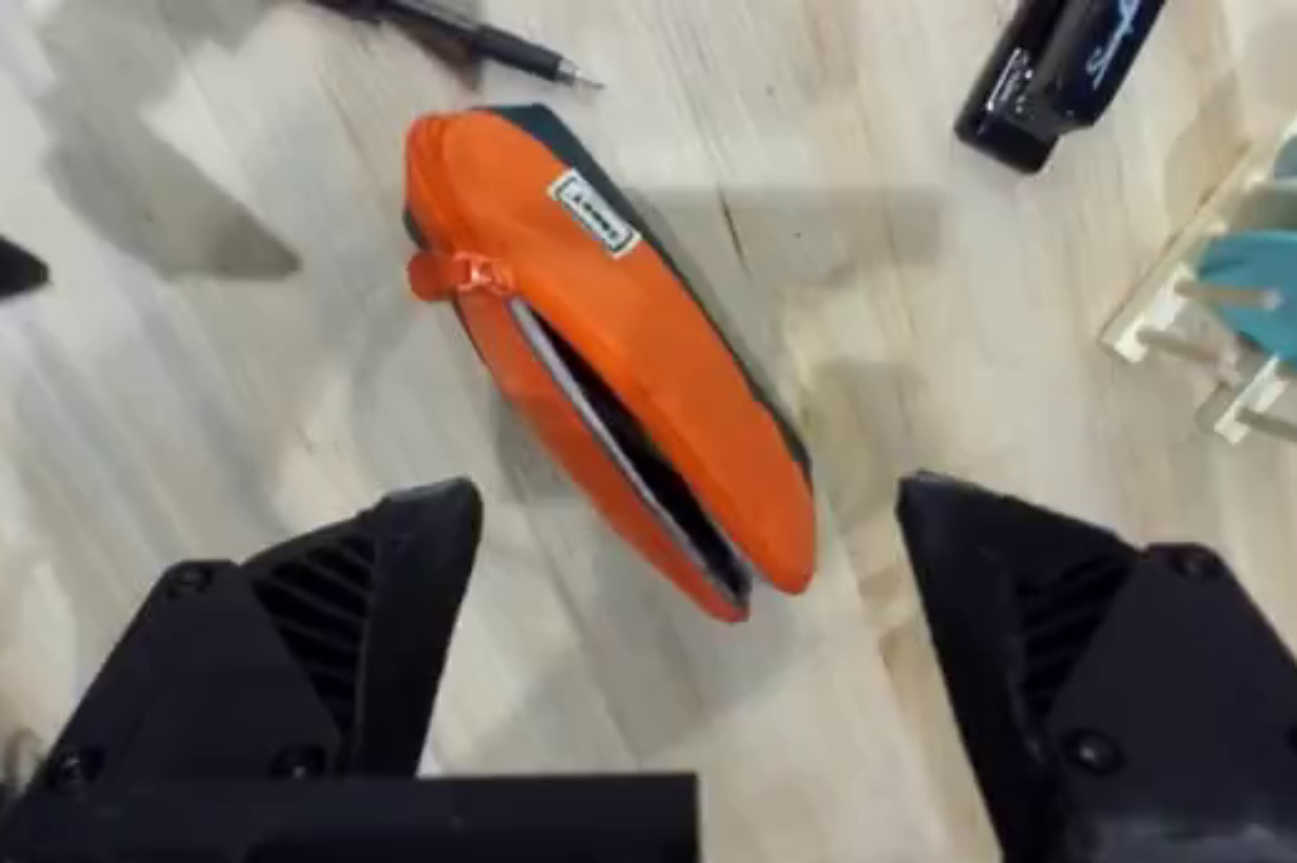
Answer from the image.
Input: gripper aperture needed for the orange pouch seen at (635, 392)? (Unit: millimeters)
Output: 83
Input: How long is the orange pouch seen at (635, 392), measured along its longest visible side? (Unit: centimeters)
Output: 22.6
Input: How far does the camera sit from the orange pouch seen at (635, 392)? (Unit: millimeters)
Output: 315
